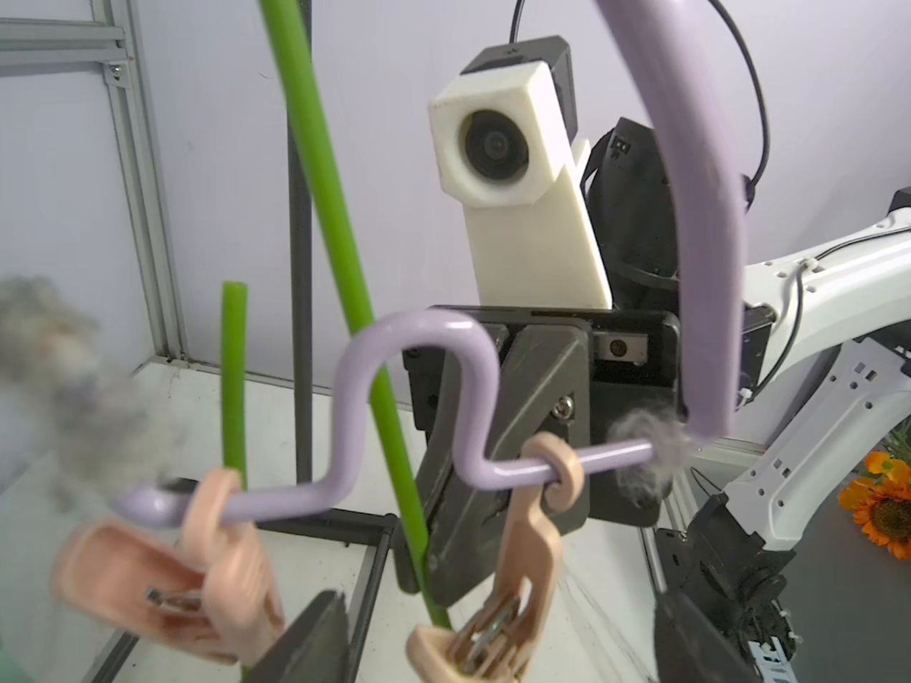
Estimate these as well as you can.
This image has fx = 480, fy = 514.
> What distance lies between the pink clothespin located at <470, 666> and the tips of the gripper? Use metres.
The fingertips are 0.017 metres from the pink clothespin located at <470, 666>.
